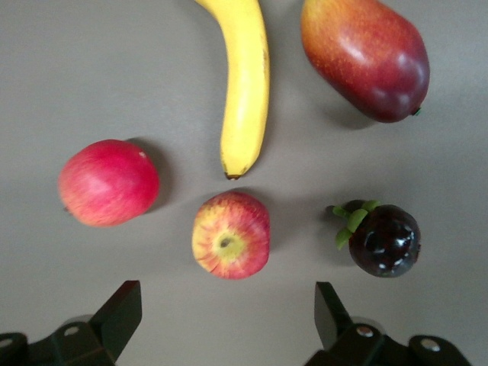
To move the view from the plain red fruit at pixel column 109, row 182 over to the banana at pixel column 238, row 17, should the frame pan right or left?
right
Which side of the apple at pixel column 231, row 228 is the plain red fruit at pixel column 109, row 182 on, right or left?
left
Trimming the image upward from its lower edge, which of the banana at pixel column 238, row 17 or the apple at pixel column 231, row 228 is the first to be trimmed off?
the apple
